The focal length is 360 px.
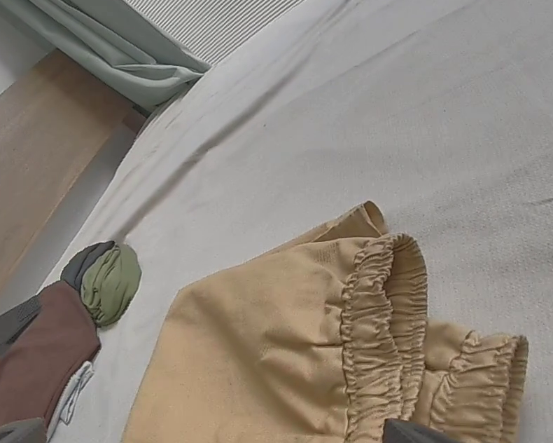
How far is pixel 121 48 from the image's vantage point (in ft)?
3.714

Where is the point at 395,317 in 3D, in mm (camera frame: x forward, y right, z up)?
(177, 60, -47)

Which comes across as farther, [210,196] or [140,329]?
[210,196]

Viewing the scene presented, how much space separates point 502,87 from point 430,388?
0.236 meters

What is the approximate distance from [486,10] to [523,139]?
21.8 cm

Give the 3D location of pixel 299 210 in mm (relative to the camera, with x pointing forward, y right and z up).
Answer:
(340, 22, 10)

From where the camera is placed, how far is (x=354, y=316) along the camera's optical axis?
0.173 m

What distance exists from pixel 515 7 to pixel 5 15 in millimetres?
1569

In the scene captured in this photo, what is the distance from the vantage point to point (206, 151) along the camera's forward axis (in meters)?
0.617

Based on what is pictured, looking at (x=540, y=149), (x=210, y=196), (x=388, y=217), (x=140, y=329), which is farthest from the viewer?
(x=210, y=196)

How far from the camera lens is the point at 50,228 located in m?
0.972

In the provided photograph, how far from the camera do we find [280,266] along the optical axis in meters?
0.234

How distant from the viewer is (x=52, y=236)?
97.0 cm

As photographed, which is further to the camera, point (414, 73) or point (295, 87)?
point (295, 87)

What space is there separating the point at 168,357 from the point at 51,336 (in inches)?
12.17

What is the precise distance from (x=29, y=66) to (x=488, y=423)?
151.2 cm

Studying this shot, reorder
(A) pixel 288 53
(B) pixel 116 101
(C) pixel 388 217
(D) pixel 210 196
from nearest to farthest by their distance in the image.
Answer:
1. (C) pixel 388 217
2. (D) pixel 210 196
3. (A) pixel 288 53
4. (B) pixel 116 101

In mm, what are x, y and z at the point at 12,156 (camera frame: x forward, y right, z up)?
(932, -802, 213)

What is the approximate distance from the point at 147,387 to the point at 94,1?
1259 millimetres

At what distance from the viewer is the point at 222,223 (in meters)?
0.424

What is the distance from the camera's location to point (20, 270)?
2.834ft

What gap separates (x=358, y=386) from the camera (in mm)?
159

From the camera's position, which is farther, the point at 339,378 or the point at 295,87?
the point at 295,87
